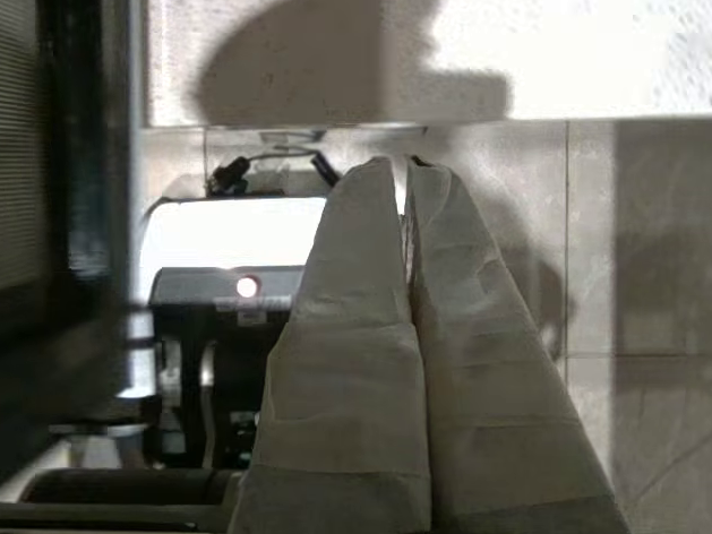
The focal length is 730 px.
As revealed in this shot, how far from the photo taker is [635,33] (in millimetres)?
352

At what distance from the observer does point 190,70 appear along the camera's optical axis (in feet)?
1.21

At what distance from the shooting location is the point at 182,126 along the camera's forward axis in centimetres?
37.7

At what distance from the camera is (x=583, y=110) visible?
1.179 ft

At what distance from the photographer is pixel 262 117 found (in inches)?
14.70

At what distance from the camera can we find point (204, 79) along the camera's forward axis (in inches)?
14.55

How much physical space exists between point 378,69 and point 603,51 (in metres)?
0.11

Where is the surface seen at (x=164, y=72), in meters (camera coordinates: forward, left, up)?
(0.369, 0.100, 0.101)

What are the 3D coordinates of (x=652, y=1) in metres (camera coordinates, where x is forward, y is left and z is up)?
(0.349, -0.143, 0.128)

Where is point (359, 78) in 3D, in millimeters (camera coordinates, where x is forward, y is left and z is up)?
(366, -1, 96)

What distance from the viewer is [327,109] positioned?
37.1cm

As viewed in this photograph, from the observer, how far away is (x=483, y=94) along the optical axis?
36.1cm

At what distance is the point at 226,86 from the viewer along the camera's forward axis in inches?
14.57
